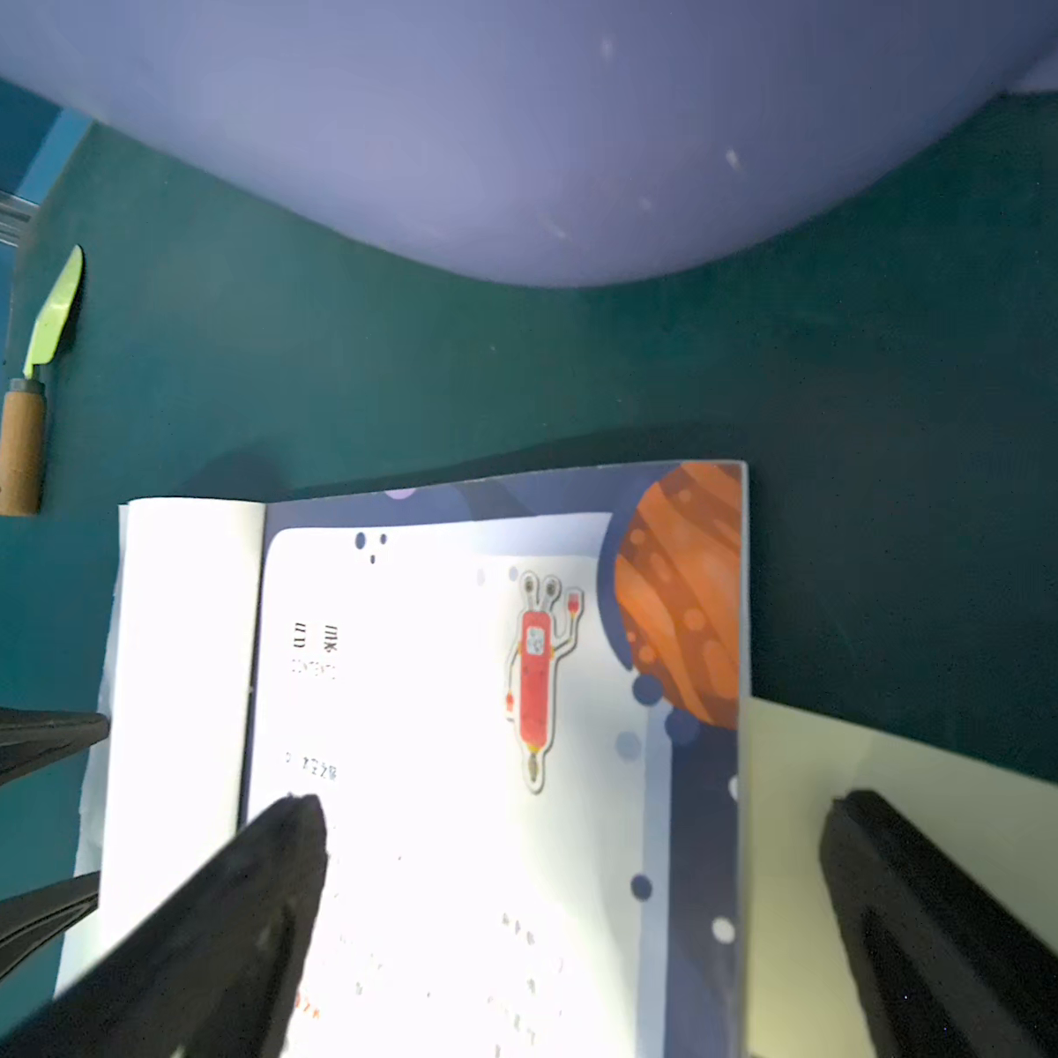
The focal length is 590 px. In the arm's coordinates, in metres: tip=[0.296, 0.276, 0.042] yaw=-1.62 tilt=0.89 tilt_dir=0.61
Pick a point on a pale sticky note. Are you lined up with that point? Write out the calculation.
Pale sticky note: pixel (1017, 843)
Where the gripper would land if it went straight down: (659, 800)
Gap right in the picture ≈ 0.059 m
Gap up in the picture ≈ 0.003 m
Picture right, in the arm's axes = (cos(yaw), sin(yaw)) = (cos(-1.62), sin(-1.62)) = (-0.049, -0.999)
Picture up, in the arm's axes = (-sin(yaw), cos(yaw)) = (0.999, -0.049)
Move = gap right × picture right + gap up × picture up = 0.059 × (-0.049, -0.999) + 0.003 × (0.999, -0.049) = (0.000, -0.059) m
Target = tip + move = (0.296, 0.276) + (0.000, -0.059) = (0.296, 0.217) m
Length of the move = √(0.000² + (-0.059)²) = 0.059 m
Lined up (within 0.02 m)? 0.059 ≥ 0.02, so no
